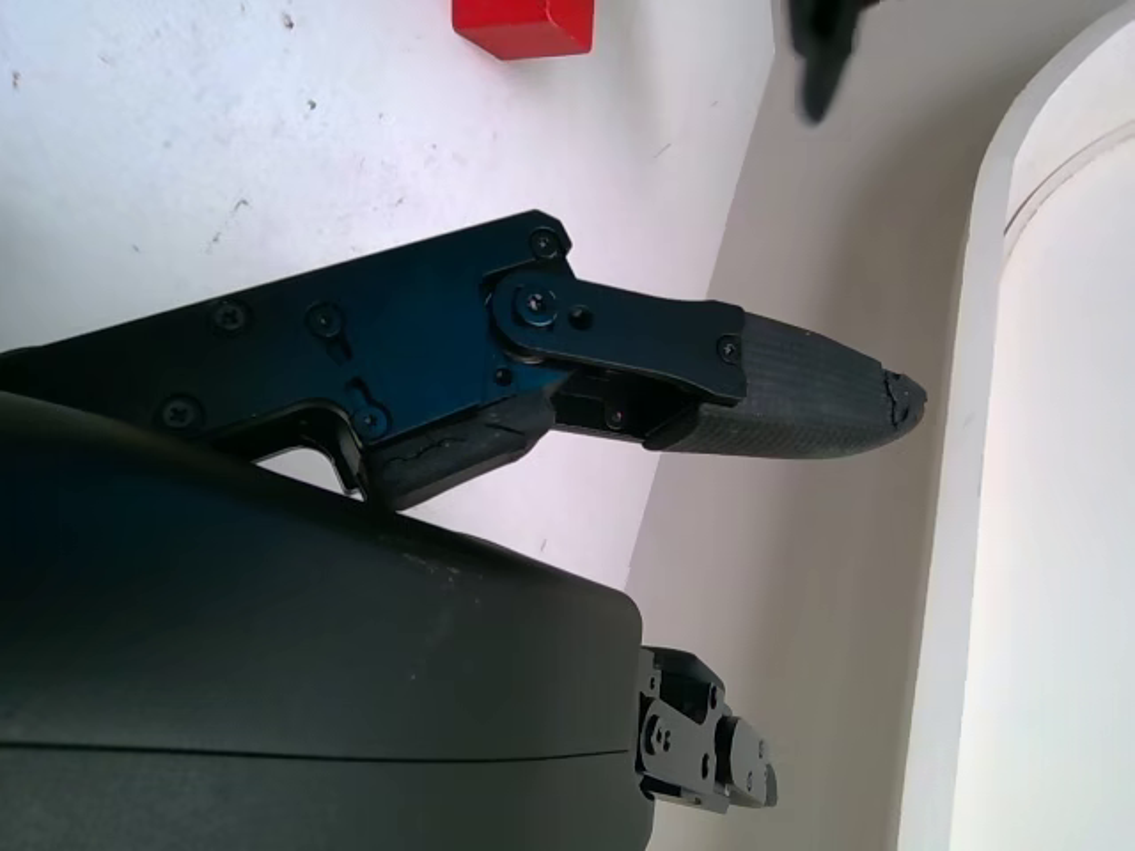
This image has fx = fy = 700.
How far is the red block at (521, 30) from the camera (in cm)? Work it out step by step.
Physical size: about 6.5 cm
Opposite edges: (454, 30), (593, 30)
Size in pixels = 593 - 454 = 139 px
Distance = focal length * physical size / size in pixels = 700 * 6.5 / 139 = 32.7 cm
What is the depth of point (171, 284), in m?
0.218
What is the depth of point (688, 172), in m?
0.669
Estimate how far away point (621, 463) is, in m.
0.636
